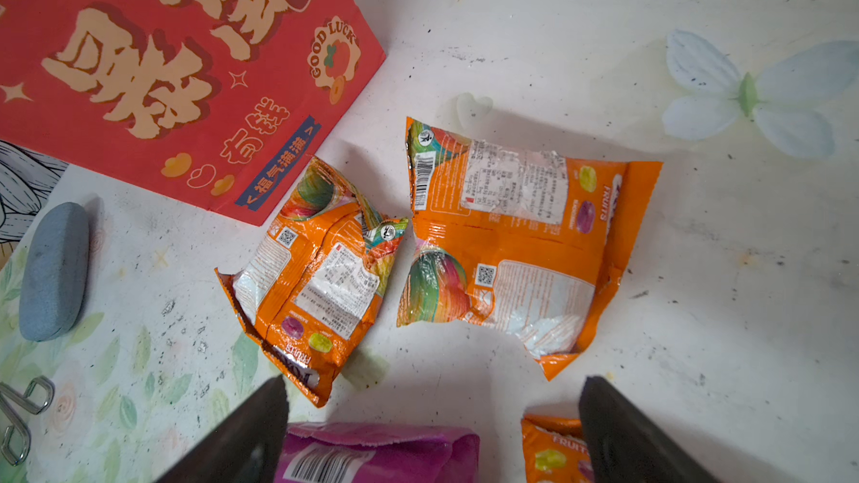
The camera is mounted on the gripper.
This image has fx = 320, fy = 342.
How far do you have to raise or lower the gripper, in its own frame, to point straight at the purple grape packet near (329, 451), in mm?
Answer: Down: 99 mm
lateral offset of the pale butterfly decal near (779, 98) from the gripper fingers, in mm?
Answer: Right: 224 mm
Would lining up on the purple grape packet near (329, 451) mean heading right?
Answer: No
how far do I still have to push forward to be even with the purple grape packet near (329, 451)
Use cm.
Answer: 4.0 cm
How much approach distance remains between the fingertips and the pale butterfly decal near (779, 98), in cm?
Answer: 15.2 cm
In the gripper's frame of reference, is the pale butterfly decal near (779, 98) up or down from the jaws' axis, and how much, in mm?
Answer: Up: 55 mm
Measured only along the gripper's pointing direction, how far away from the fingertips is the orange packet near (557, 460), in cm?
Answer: 3.1 cm
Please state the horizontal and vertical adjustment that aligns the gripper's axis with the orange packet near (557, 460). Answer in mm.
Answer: Right: 64 mm, down: 92 mm
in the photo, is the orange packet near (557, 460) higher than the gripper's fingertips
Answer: No
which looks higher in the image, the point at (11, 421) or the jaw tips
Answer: The jaw tips
